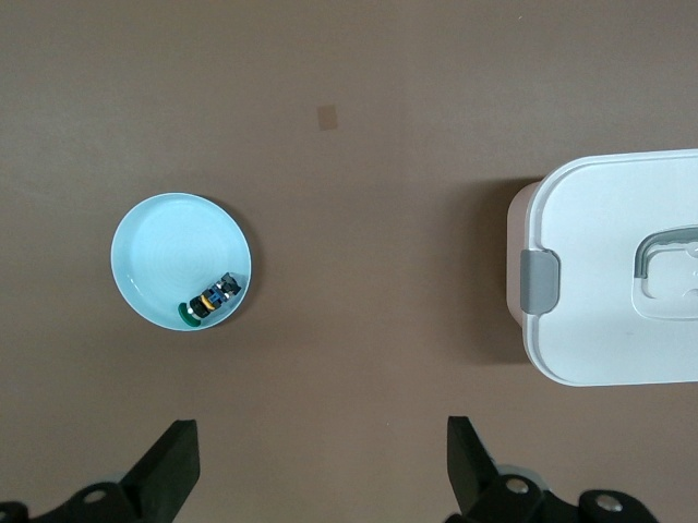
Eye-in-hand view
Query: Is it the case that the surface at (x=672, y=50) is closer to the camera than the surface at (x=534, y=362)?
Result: No
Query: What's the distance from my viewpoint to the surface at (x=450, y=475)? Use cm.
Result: 14.4 centimeters
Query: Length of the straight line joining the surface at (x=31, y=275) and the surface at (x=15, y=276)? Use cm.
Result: 2.1 centimeters
